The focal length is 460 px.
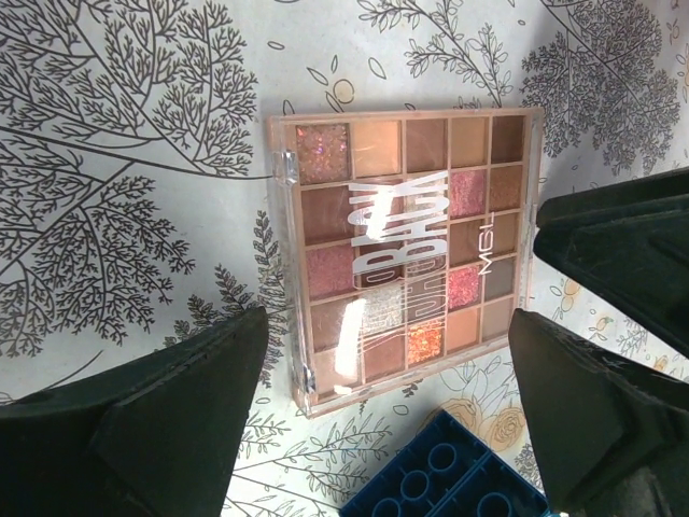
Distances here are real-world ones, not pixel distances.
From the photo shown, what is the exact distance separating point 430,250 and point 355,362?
0.167 feet

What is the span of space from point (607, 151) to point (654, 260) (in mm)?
98

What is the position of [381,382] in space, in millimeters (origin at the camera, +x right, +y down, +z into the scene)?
(15, 50, 185)

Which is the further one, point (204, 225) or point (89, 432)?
point (204, 225)

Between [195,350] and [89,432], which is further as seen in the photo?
[195,350]

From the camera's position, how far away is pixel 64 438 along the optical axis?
0.06m

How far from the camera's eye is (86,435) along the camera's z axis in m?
0.07

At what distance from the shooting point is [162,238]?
5.38 inches

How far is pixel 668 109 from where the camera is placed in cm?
22.4

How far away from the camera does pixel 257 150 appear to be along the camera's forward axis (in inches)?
5.58

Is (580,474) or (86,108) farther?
(86,108)

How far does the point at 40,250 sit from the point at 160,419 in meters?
0.07

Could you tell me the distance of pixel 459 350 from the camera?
19.8 cm

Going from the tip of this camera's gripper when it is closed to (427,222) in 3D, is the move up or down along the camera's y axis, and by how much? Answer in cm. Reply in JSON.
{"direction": "up", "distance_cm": 3.4}

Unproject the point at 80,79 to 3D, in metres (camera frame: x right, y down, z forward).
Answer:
(-0.064, -0.044, 0.119)

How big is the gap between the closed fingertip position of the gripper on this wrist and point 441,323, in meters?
0.05

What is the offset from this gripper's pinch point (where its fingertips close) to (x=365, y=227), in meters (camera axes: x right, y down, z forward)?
(-0.005, -0.031, 0.012)

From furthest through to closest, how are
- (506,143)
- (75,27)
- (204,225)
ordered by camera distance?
(506,143)
(204,225)
(75,27)

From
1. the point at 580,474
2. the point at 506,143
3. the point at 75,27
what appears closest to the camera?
the point at 580,474

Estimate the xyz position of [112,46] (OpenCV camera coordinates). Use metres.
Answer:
(-0.057, -0.052, 0.120)

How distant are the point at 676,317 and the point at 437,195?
89 millimetres

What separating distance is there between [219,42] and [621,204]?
154 mm

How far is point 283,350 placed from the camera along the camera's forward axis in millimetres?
163

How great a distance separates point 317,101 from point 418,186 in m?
0.05

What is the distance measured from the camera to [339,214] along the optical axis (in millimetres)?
155

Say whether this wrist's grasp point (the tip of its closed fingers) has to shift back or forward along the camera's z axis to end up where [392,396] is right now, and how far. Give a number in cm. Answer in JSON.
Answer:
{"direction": "forward", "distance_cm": 4.3}

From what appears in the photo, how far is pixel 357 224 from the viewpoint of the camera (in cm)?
15.9
